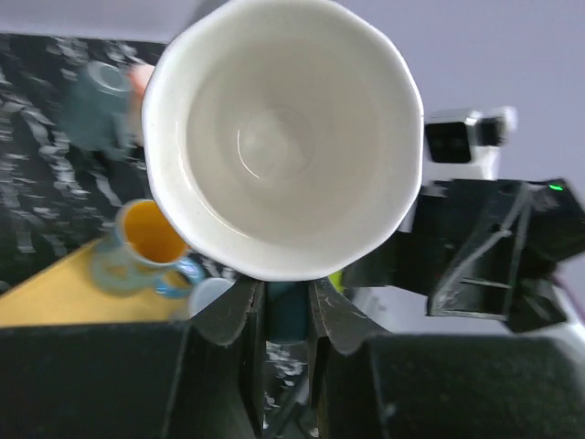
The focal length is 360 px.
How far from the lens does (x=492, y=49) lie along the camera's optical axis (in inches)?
23.33

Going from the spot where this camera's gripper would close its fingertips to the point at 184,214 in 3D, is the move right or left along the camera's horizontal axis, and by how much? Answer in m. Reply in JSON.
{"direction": "left", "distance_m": 0.030}

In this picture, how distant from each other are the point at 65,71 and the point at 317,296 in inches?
26.20

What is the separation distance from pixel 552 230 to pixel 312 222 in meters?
0.275

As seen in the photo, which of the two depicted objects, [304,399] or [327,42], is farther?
[304,399]

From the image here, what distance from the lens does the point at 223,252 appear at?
0.108 m

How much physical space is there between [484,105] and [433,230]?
0.449 metres

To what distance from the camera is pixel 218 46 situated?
0.313ft

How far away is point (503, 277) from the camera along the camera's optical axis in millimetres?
253

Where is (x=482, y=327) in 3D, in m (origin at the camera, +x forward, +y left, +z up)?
(0.787, -0.420, -0.234)

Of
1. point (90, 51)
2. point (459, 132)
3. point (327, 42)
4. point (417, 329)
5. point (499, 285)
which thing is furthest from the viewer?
point (417, 329)

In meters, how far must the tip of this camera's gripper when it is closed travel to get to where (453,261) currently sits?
0.139

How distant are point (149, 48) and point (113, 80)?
325mm

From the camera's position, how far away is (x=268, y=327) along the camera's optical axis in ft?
0.383

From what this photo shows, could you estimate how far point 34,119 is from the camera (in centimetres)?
50.0

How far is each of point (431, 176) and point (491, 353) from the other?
0.315m

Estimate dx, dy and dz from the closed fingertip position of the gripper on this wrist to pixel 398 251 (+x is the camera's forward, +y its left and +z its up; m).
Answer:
(0.167, -0.095, -0.006)

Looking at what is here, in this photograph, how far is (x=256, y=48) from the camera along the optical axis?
99mm

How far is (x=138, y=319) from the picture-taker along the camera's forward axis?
464 mm

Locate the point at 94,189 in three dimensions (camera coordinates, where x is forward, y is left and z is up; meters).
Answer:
(0.512, 0.288, 0.048)

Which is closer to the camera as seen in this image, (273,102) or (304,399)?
(273,102)

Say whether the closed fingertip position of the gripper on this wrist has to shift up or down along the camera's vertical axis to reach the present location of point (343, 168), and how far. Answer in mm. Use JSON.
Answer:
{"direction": "up", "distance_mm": 37}

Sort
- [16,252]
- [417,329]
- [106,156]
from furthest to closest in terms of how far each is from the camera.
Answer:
[417,329]
[106,156]
[16,252]

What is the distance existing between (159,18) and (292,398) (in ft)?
2.571

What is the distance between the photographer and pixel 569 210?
0.291 metres

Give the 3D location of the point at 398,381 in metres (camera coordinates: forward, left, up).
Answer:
(0.039, -0.012, -0.018)

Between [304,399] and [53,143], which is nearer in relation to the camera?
[53,143]
